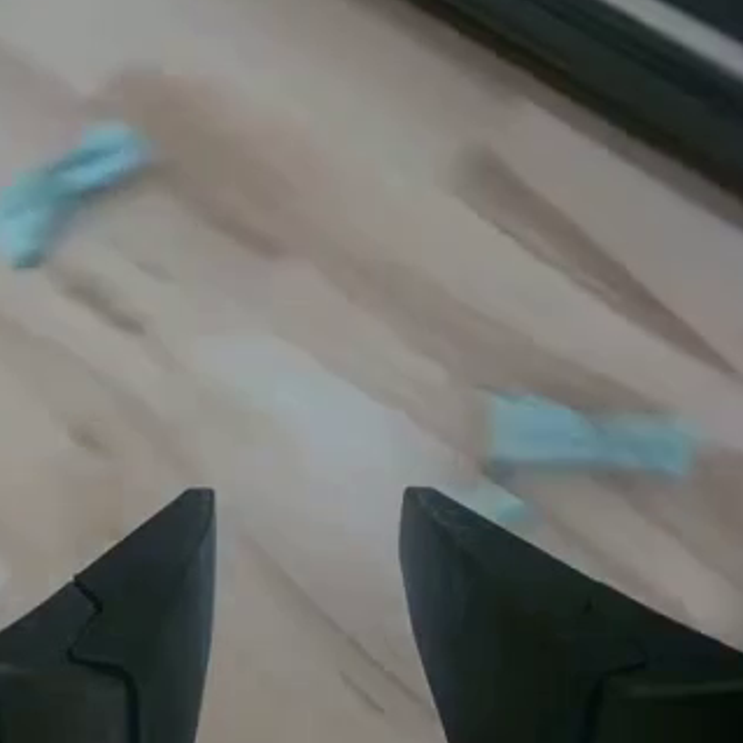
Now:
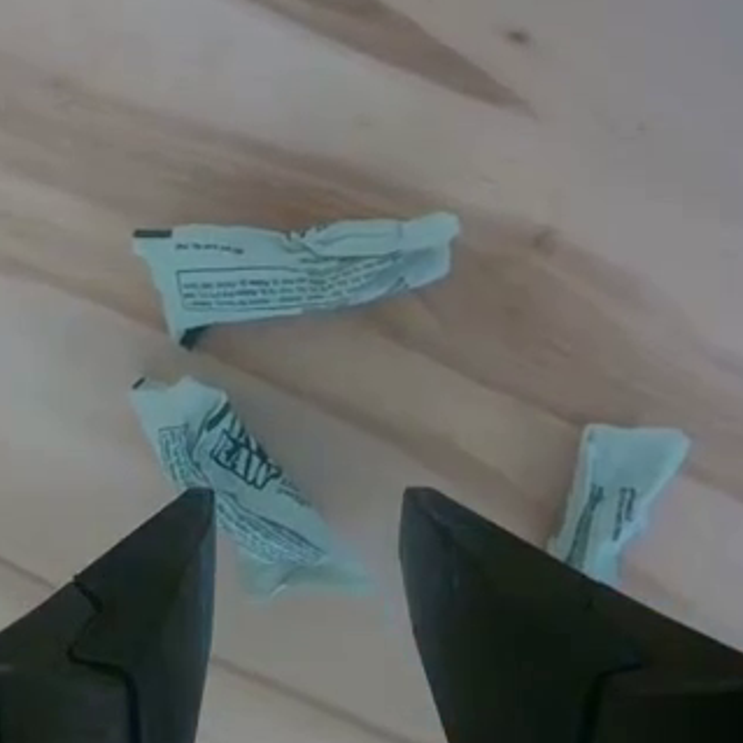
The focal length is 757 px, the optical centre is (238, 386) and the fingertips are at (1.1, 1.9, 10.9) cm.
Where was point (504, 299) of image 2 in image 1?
[721, 500]
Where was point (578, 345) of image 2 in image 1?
out of view
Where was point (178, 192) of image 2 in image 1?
[509, 377]
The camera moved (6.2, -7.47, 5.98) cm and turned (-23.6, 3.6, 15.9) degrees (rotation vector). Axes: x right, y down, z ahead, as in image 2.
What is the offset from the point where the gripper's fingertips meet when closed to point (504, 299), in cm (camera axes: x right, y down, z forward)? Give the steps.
In image 1: (721, 500)
Lens distortion: small
With the camera's turn undone = (721, 500) rotated by (23.6, -3.6, -15.9) degrees = (652, 52)
Shift in y = 52 - 299 = -247 px
Pixels from centre = 52 - 386 = -334 px
Depth = (focal length * move down - pixels from centre * move ahead) / shift = (757 * (-7.47) - (-334) * 5.98) / (-247) = (-5654.79 - (-1997.32)) / (-247) = -3657.47 / (-247) = 14.8 cm
Right of the camera = (x - centre x) * depth / focal length = (504 - 238) * 14.8 / 757 = 5.2 cm
Down from the camera = (y - centre y) * depth / focal length = (299 - 386) * 14.8 / 757 = -1.7 cm
From the fingertips = (right, down, depth) - fingertips = (5.2, -1.7, 14.8) - (1.1, 1.9, 10.9) = (4.1, -3.6, 3.9) cm
Is that point where the fingertips would close? no
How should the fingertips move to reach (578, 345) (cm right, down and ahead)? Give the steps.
In image 1: out of view, so can't triangulate
Depth: about 14.7 cm
Right of the camera = (x - centre x) * depth / focal length = (578 - 238) * 14.7 / 757 = 6.6 cm
Down from the camera = (y - centre y) * depth / focal length = (345 - 386) * 14.7 / 757 = -0.8 cm
From the fingertips = (right, down, depth) - fingertips = (6.6, -0.8, 14.7) - (1.1, 1.9, 10.9) = (5.5, -2.7, 3.8) cm
Is that point where the fingertips would close? no
